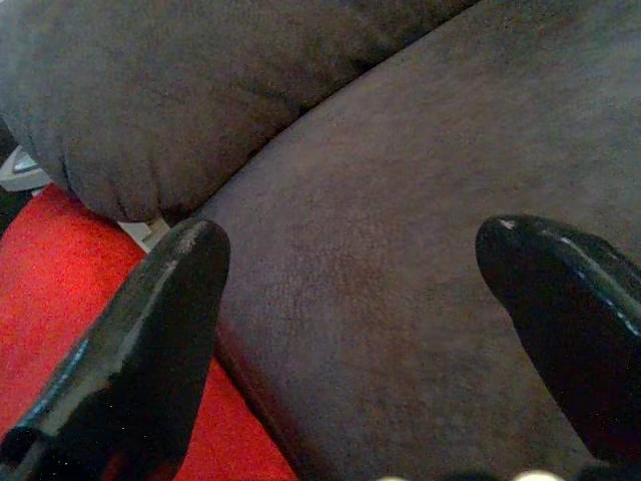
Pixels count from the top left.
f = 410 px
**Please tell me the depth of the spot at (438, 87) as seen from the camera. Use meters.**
0.238

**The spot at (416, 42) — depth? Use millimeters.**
301

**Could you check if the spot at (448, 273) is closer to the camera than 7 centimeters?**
No.

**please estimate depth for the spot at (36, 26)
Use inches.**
10.5

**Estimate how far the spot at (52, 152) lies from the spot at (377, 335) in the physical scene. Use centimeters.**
23.6

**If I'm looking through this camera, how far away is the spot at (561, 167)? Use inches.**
6.3

